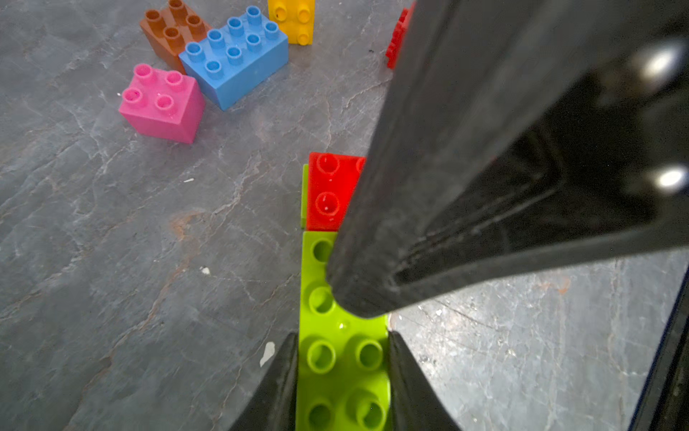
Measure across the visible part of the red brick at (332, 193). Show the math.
True span ≈ 3.1 cm
Edges: (328, 231), (337, 154)
Apparent span = √((337 - 328)² + (231 - 154)²) = 78 px
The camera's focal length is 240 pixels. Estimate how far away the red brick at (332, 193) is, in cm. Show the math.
Distance = focal length · true span / apparent span = 240 · 3.1 / 78 = 9.5 cm
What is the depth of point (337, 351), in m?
0.08
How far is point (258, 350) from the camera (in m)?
0.13
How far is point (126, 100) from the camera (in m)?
0.13
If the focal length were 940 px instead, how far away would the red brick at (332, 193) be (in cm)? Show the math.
Distance = focal length · true span / apparent span = 940 · 3.1 / 78 = 37.4 cm
